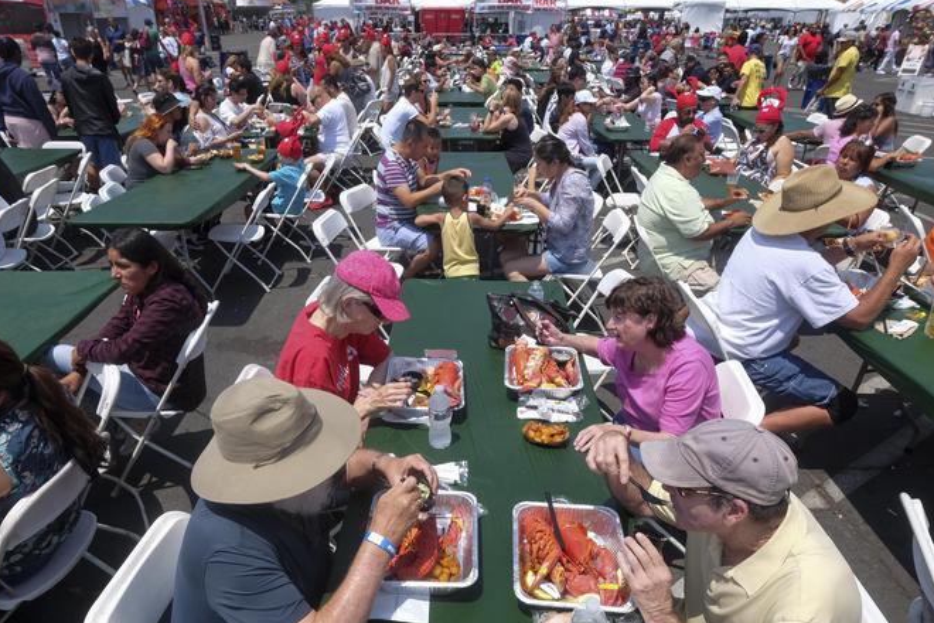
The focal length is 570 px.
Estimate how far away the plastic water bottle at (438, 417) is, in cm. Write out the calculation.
Endpoints: (440, 385), (439, 450)
True span ≈ 31.3 cm
Apparent span = √((440 - 439)² + (450 - 385)²) = 65 px
Distance = focal length × true span / apparent span = 570 × 31.3 / 65 = 274.5 cm
